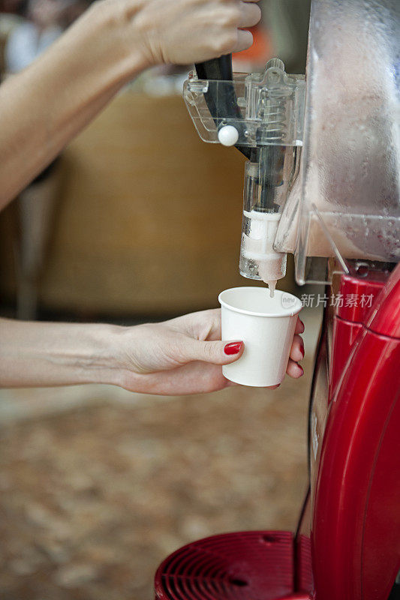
Operator: How far into the scene is the black lever, counting from the camera?
Robot: Roughly 79.5 cm
Operator: distance camera the clear plastic guard
Robot: Roughly 79.5 cm
Operator: Camera-to-white paper cup range?
Robot: Roughly 83.5 cm
Operator: Please tell me whether pixel (302, 220) or pixel (97, 372) is farther from the camera.
Robot: Pixel (97, 372)
Operator: What's the camera's distance to pixel (266, 144)?
Robot: Roughly 80.0 cm
Operator: Looking at this photo, what's the depth of pixel (246, 351)?
Robot: Roughly 84.9 cm
